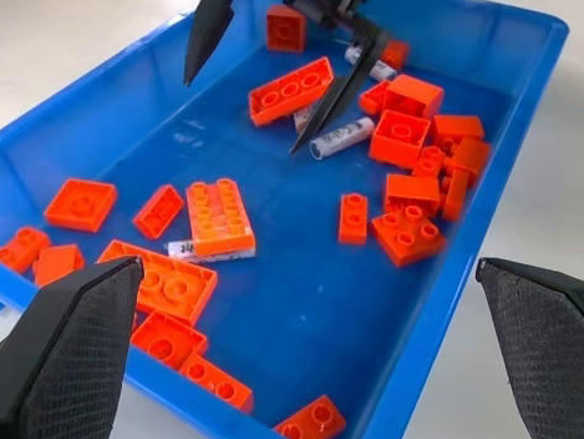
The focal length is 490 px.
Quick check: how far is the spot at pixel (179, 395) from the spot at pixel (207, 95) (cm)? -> 24.6
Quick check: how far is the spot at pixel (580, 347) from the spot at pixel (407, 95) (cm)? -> 26.9
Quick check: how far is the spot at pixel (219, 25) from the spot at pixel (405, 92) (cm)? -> 12.3
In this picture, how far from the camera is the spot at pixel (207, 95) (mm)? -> 352
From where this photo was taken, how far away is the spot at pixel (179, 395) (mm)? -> 154
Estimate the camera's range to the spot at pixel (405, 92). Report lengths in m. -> 0.321
